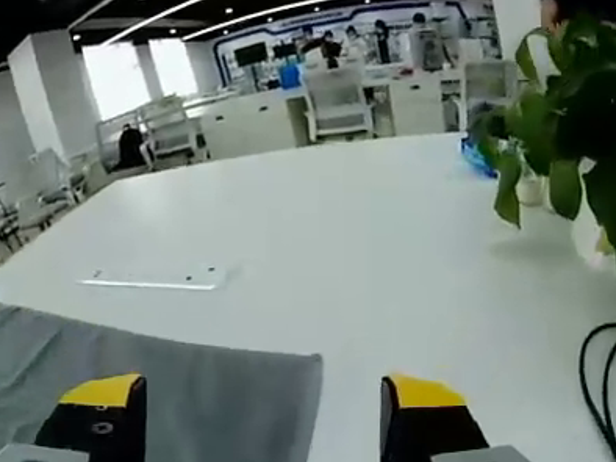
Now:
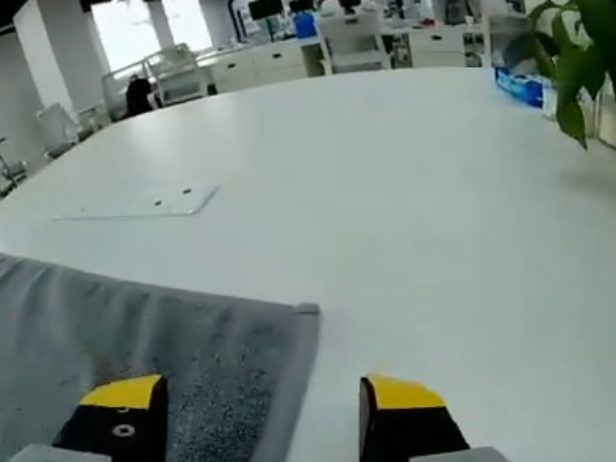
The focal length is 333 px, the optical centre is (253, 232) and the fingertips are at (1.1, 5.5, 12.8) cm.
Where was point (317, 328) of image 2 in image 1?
[320, 375]
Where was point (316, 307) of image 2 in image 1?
[319, 356]
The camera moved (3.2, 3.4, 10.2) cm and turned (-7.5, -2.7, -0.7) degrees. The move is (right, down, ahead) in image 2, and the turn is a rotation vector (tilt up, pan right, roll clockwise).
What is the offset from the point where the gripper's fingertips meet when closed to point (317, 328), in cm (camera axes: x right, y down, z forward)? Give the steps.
In image 1: (320, 375)
Lens distortion: too large to triangulate
Depth: about 16.9 cm
Right of the camera: about 3.4 cm
Down from the camera: about 5.1 cm
Offset = (right, down, depth) - fingertips = (3.4, 5.1, 16.9) - (1.1, 5.5, 12.8) = (2.3, -0.4, 4.1) cm
Would closing now pinch that exact spot? no
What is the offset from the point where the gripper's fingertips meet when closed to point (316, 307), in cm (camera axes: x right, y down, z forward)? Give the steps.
In image 1: (319, 356)
Lens distortion: too large to triangulate
Depth: about 18.1 cm
Right of the camera = (x - centre x) * depth / focal length = (316 - 253) * 18.1 / 333 = 3.4 cm
Down from the camera = (y - centre y) * depth / focal length = (307 - 232) * 18.1 / 333 = 4.1 cm
Offset = (right, down, depth) - fingertips = (3.4, 4.1, 18.1) - (1.1, 5.5, 12.8) = (2.3, -1.4, 5.3) cm
Would closing now pinch that exact spot? no
